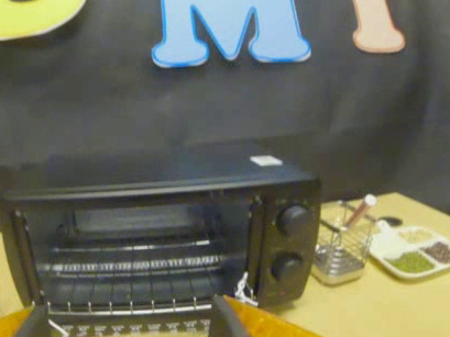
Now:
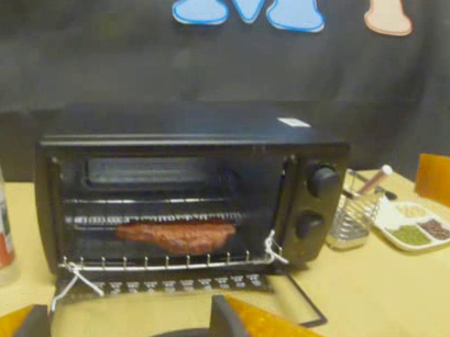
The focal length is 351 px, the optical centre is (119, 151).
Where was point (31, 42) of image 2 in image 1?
[18, 95]
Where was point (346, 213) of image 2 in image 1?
[335, 248]
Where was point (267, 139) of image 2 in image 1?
[229, 183]
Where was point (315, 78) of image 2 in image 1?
[307, 108]
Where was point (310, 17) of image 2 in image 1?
[295, 45]
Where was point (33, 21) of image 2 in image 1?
[18, 75]
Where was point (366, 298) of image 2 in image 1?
[356, 336]
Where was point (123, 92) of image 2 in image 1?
[110, 139]
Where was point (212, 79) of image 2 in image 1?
[198, 119]
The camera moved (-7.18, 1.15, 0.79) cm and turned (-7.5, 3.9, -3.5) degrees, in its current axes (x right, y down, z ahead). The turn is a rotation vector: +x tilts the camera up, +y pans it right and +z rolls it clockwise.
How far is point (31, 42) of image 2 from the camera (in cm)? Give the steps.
Match in image 1: (18, 95)
Lens distortion: too large to triangulate
Depth: about 65.9 cm
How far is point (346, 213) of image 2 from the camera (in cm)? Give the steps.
Match in image 1: (335, 248)
Lens distortion: too large to triangulate
Depth: about 43.0 cm
